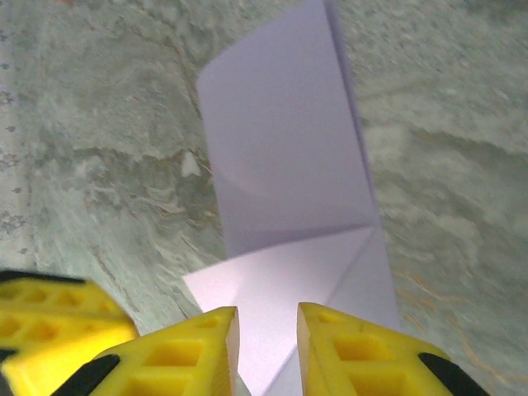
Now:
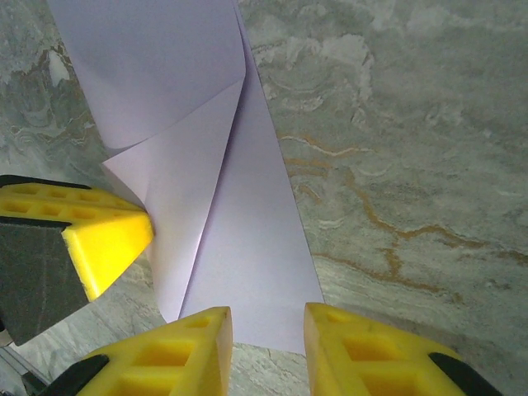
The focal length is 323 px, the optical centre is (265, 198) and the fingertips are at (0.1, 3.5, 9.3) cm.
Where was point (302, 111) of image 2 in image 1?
[415, 260]
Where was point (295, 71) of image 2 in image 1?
[413, 230]
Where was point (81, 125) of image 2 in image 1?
[201, 212]
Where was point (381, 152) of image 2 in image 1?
[483, 308]
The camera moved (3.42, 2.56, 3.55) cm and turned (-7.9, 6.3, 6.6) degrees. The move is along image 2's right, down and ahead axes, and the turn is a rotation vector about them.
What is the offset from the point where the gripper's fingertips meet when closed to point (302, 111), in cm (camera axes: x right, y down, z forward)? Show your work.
Same point in image 1: (415, 260)
Lens distortion: small
Corrected for the turn = (415, 260) rotated by (7.9, -6.3, -6.6) degrees = (375, 199)
Shift in y = 199 − 111 = 88 px
Pixels from centre = 199 − 198 = 1 px
Depth = (focal length × move down − pixels from centre × move ahead) / shift = (323 × 2.56 − 1 × 3.55) / 88 = (826.88 − 3.55) / 88 = 823.33 / 88 = 9.4 cm
Right of the camera = (x − centre x) × depth / focal length = (302 − 265) × 9.4 / 323 = 1.1 cm
Down from the camera = (y − centre y) × depth / focal length = (111 − 198) × 9.4 / 323 = -2.5 cm
Offset = (right, down, depth) − fingertips = (1.1, -2.5, 9.4) − (0.1, 3.5, 9.3) = (1.0, -6.0, 0.1) cm
Between the fingers? no
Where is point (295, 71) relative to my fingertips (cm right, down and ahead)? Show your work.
Same point in image 1: (413, 230)
Lens distortion: small
Corrected for the turn = (413, 230) rotated by (7.9, -6.3, -6.6) degrees = (372, 171)
Shift in y = 171 − 71 = 100 px
Pixels from centre = 171 − 198 = -27 px
Depth = (focal length × move down − pixels from centre × move ahead) / shift = (323 × 2.56 − (-27) × 3.55) / 100 = (826.88 − (-95.85)) / 100 = 922.73 / 100 = 9.2 cm
Right of the camera = (x − centre x) × depth / focal length = (295 − 265) × 9.2 / 323 = 0.9 cm
Down from the camera = (y − centre y) × depth / focal length = (71 − 198) × 9.2 / 323 = -3.6 cm
Offset = (right, down, depth) − fingertips = (0.9, -3.6, 9.2) − (0.1, 3.5, 9.3) = (0.8, -7.1, -0.1) cm
Between the fingers? no
